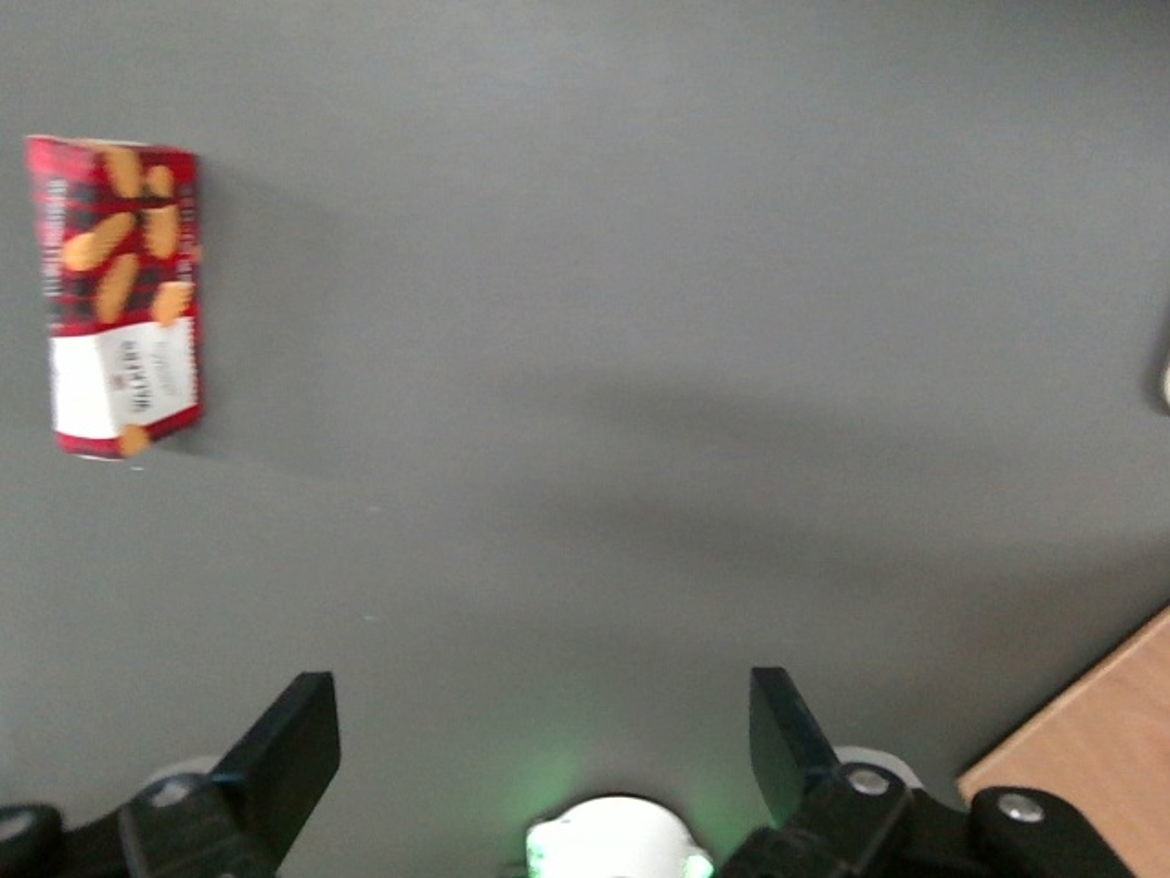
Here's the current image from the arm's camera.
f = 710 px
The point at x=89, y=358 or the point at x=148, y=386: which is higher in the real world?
the point at x=89, y=358
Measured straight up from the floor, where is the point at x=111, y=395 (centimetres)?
~9.2 centimeters
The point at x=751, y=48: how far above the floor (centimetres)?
~0.0 centimeters
